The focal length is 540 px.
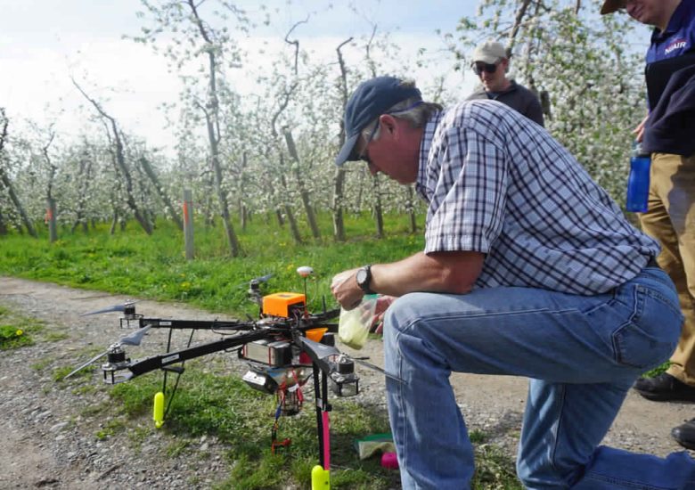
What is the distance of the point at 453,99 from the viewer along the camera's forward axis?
43.5ft

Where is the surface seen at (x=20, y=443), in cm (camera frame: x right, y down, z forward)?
(-191, 116, 316)

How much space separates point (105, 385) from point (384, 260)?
553cm

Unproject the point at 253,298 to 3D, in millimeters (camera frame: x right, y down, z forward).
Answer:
(-559, 321, 3221)

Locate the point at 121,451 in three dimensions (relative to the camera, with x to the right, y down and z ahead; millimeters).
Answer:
(-1239, 1131, 2971)

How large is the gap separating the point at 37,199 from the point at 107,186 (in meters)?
4.26

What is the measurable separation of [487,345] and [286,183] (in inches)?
487

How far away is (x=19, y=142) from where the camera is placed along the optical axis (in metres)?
23.8

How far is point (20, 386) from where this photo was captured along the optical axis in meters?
4.02

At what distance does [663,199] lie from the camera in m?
3.22

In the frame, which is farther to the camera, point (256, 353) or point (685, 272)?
point (685, 272)

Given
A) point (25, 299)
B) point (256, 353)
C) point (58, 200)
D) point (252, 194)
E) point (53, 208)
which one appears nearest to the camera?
point (256, 353)

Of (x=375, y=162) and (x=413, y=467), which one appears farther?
(x=375, y=162)

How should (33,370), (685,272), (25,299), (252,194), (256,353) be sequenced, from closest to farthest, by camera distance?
1. (256,353)
2. (685,272)
3. (33,370)
4. (25,299)
5. (252,194)

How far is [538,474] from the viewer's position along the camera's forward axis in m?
2.19

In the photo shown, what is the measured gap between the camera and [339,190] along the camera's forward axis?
1386cm

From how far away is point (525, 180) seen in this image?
1.74m

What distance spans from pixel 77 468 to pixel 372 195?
11902mm

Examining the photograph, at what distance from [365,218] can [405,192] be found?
6810 millimetres

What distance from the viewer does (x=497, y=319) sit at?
1.66 metres

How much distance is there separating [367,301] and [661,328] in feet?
3.83

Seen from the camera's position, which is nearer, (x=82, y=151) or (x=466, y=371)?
(x=466, y=371)

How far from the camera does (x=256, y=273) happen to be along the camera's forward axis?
7.95 m
